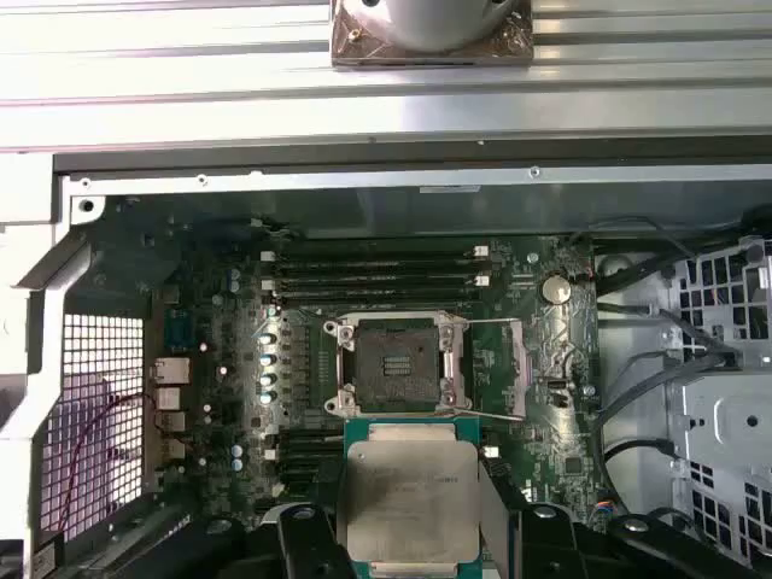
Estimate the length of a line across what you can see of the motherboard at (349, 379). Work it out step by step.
Physical size ≈ 28.4 cm
Opposite edges: (185, 384), (598, 372)
Size in the image = √((598 - 185)² + (384 - 372)²) = 413 px
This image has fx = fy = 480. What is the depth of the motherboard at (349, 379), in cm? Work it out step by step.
Distance = focal length × physical size / size in the image = 480 × 28.4 / 413 = 33.0 cm
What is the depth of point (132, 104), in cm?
37.4
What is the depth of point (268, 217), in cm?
29.9
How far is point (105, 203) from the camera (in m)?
0.204
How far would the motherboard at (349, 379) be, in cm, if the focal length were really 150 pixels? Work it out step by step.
Distance = focal length × physical size / size in the image = 150 × 28.4 / 413 = 10.3 cm
